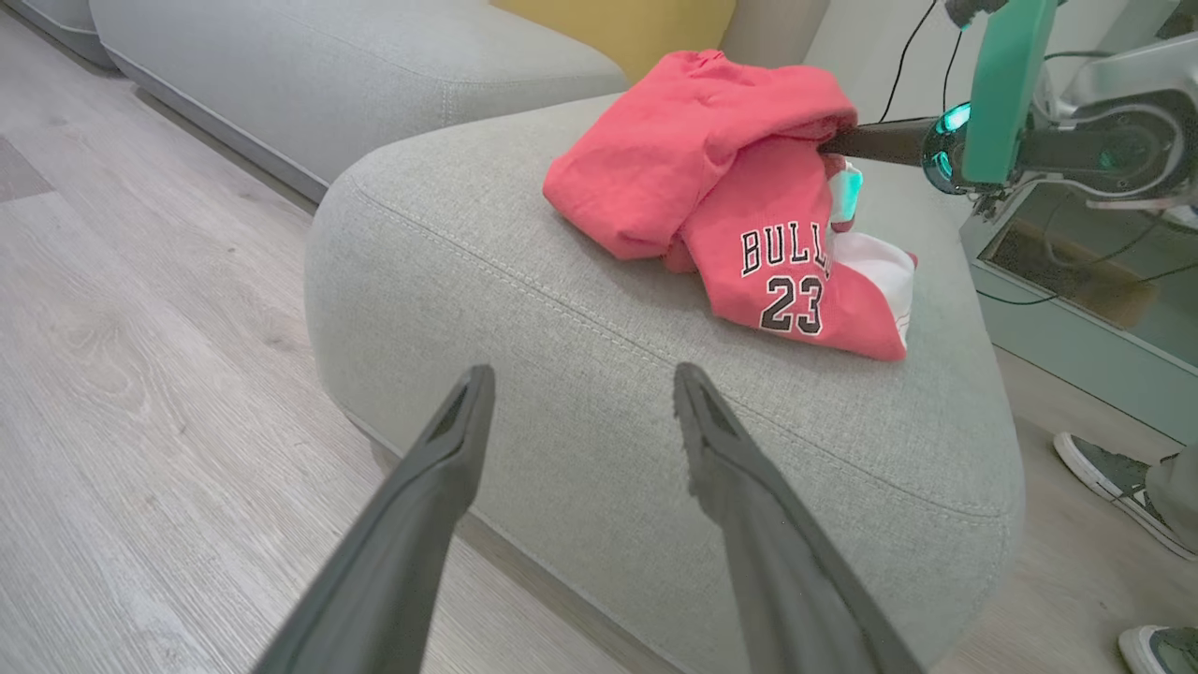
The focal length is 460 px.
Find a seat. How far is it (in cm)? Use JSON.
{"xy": [580, 392], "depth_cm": 27.7}
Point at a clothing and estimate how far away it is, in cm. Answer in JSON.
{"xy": [738, 187], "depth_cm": 26.4}
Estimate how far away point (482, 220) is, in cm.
31.9
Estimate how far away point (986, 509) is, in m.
0.230
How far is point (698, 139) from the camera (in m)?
0.250
